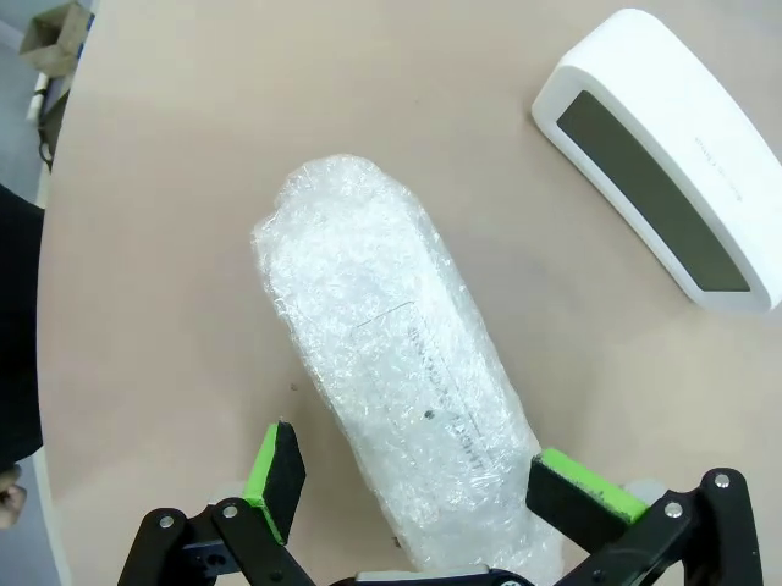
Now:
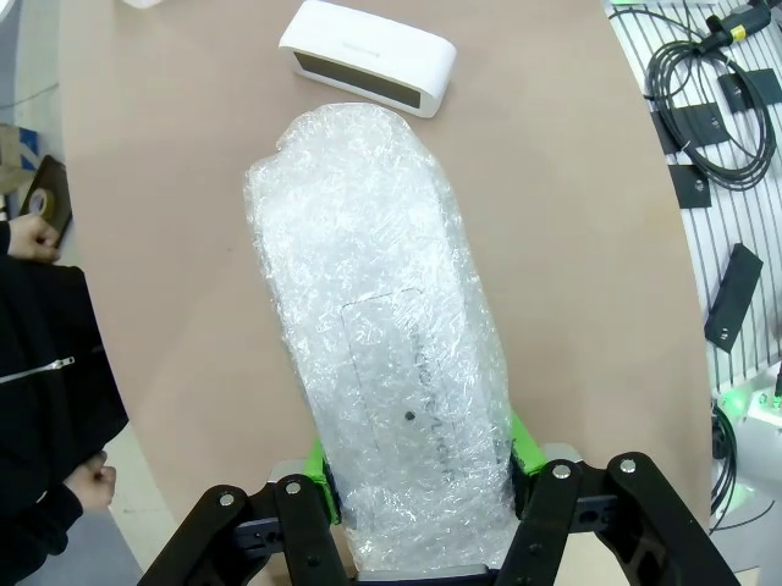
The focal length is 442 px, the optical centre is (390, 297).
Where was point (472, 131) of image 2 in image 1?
[727, 345]
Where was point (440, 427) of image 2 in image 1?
moved
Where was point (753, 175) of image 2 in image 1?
out of view
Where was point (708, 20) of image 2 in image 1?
out of view
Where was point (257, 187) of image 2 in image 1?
moved
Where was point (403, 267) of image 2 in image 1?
moved
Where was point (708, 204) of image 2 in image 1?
out of view
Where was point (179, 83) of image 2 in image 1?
[299, 30]
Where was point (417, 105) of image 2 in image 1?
[707, 290]
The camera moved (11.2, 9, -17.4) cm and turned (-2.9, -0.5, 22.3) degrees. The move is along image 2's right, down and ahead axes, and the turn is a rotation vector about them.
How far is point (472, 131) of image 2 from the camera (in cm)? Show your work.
Match in image 1: (727, 345)
Lens distortion: too large to triangulate
Estimated depth ≈ 36.5 cm
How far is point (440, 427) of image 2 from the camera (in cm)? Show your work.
Match in image 1: it moved, so can't triangulate
Estimated depth ≈ 11.3 cm
